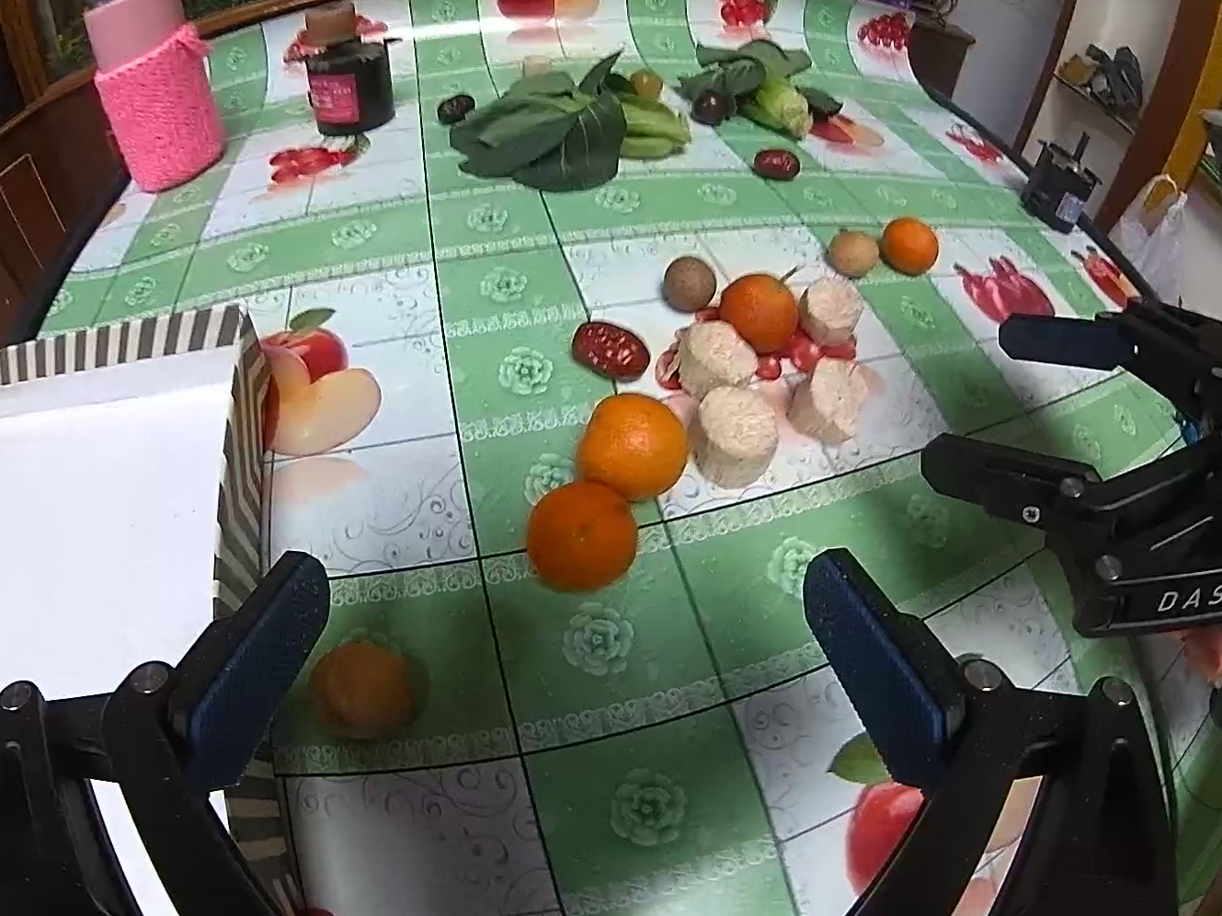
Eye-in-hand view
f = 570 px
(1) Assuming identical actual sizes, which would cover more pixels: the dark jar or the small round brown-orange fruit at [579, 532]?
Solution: The small round brown-orange fruit.
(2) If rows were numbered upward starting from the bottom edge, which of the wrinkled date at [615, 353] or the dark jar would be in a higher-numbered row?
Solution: The dark jar.
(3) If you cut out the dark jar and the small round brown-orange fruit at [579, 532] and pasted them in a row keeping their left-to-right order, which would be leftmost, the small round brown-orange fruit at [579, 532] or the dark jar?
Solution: The dark jar.
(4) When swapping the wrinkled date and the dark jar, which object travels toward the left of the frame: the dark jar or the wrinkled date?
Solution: The wrinkled date.
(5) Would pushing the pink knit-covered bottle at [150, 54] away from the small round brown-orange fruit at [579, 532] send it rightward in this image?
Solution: No.
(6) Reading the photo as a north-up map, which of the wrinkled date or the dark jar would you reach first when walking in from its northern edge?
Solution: The dark jar.
